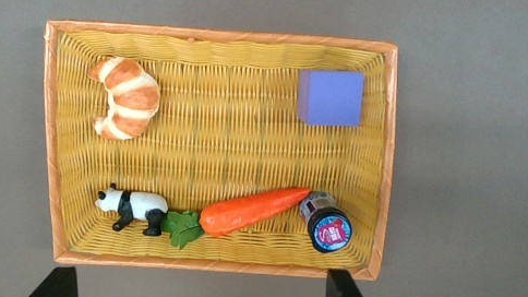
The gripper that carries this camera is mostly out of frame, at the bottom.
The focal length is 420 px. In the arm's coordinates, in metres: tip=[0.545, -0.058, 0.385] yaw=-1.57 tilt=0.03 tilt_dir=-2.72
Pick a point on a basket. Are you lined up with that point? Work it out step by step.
Basket: pixel (226, 135)
Where the gripper would land: (216, 148)
Gap right in the image ≈ 0.013 m
Gap up in the image ≈ 0.016 m
Image right, in the arm's axes = (cos(yaw), sin(yaw)) = (cos(-1.57), sin(-1.57)) = (0.001, -1.000)
Image up, in the arm's axes = (-sin(yaw), cos(yaw)) = (1.000, 0.001)
Move = gap right × image right + gap up × image up = 0.013 × (0.001, -1.000) + 0.016 × (1.000, 0.001) = (0.016, -0.013) m
New position = tip + move = (0.545, -0.058) + (0.016, -0.013) = (0.561, -0.071) m
Distance to move = √(0.016² + (-0.013)²) = 0.021 m
Lined up (within 0.02 m)? 0.021 ≥ 0.02, so no
